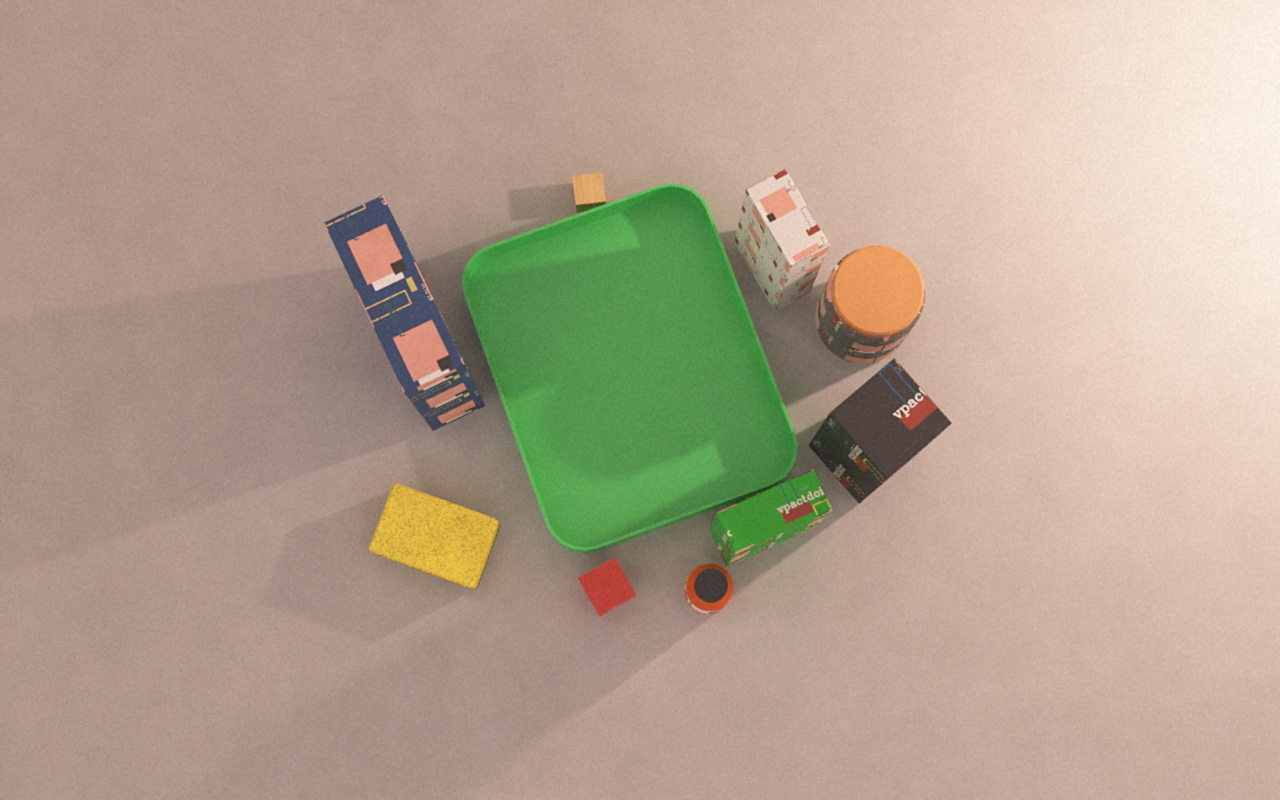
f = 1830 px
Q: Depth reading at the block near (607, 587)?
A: About 1.68 metres.
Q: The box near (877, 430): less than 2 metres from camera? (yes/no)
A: yes
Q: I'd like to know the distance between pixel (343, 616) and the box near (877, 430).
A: The distance is about 0.54 metres.
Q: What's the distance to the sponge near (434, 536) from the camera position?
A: Roughly 1.69 metres from the viewpoint.
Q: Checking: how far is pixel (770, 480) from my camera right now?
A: It's roughly 1.73 metres from the lens.
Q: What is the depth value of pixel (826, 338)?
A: About 1.73 metres.
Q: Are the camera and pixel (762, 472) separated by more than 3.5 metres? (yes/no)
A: no
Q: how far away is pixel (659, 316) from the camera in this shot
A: Its depth is about 1.76 metres.
